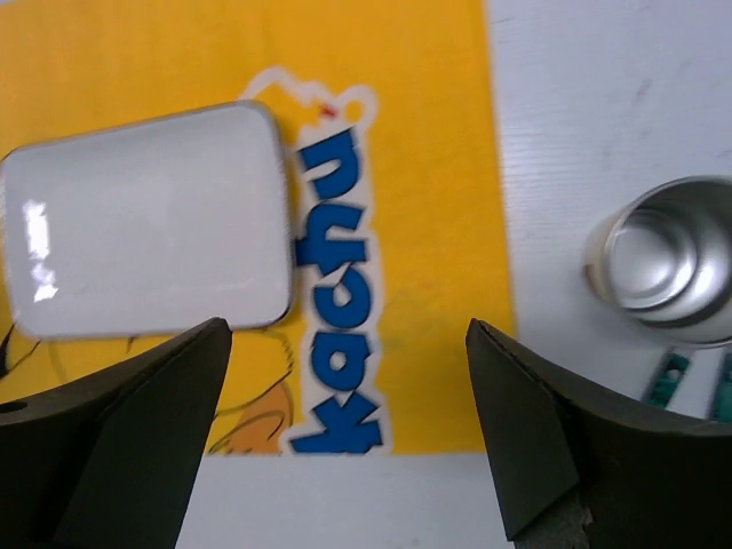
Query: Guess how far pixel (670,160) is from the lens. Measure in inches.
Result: 10.5
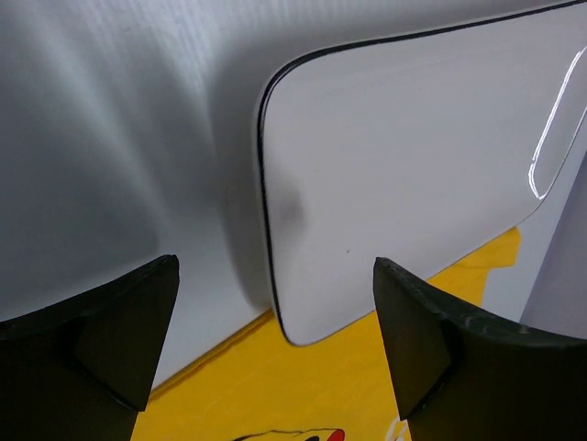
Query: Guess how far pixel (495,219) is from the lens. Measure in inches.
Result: 11.4
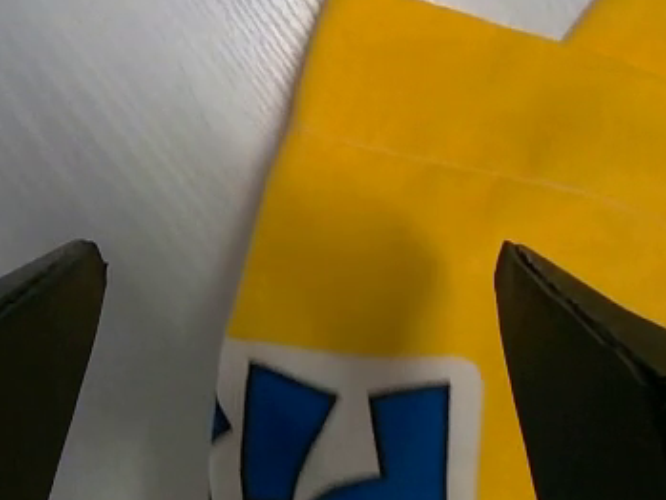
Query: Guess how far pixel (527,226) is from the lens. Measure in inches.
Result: 8.5
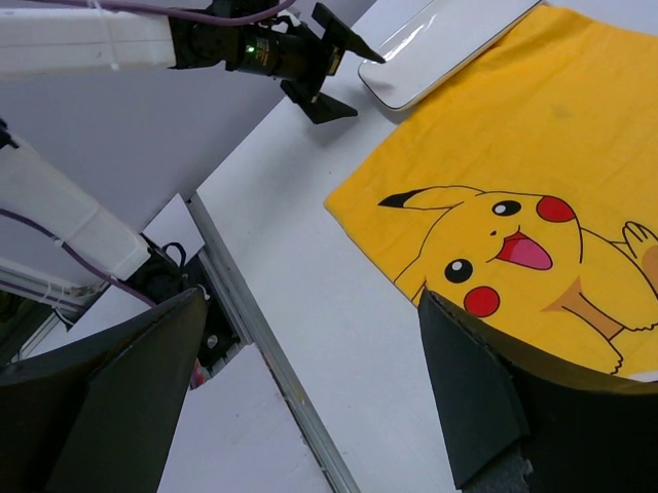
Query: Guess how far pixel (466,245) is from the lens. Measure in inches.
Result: 17.6
